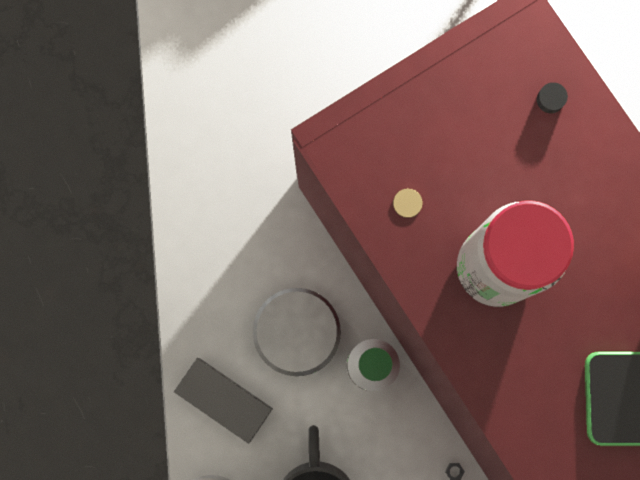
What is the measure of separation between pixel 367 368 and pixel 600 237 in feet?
0.778

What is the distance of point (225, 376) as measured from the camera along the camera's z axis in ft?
3.410

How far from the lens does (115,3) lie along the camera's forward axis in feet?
5.957

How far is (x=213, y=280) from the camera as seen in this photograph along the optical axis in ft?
3.505

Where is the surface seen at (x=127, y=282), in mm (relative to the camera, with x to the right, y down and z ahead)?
(-316, 70, 1752)

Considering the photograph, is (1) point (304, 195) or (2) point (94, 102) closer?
(1) point (304, 195)

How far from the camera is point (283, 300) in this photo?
3.380 feet

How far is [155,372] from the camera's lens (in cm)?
173.3

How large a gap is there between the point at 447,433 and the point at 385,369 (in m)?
0.136

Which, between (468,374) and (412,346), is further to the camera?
(412,346)

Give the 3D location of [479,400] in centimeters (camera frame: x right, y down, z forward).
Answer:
(12.6, 12.7, 84.5)

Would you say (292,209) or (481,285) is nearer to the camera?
(481,285)

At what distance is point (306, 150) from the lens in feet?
2.862

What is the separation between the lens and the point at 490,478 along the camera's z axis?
1014 millimetres

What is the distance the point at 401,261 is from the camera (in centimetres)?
86.0

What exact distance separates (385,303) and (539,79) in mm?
238

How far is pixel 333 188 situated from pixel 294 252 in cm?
21.4
